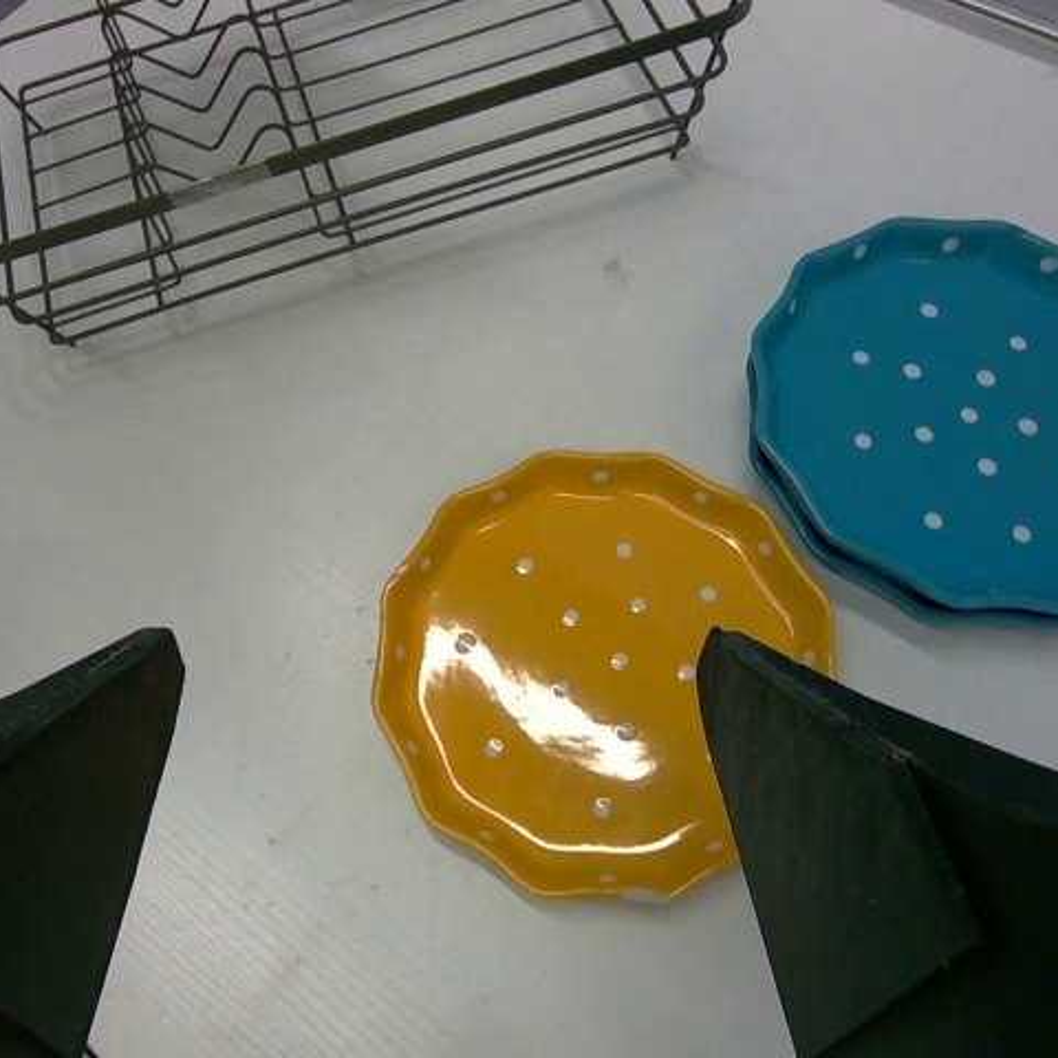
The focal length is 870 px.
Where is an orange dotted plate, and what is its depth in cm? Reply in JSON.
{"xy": [607, 662], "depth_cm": 37.7}
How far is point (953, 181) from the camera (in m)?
0.460
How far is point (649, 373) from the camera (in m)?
0.438
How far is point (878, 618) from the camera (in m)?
0.378
